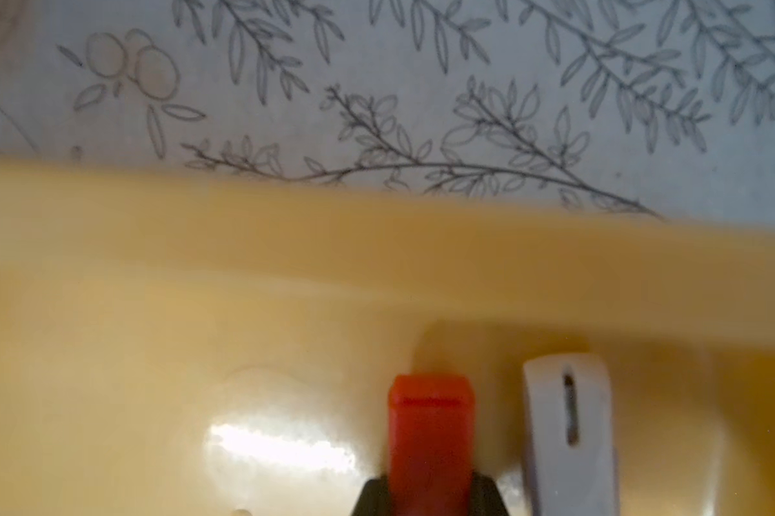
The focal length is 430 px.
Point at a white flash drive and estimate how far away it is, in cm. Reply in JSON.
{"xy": [570, 473], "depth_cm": 8.6}
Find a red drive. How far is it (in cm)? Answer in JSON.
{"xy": [428, 400], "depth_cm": 8.4}
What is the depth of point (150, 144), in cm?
9.0
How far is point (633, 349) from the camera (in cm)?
9.0
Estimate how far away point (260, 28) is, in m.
0.084
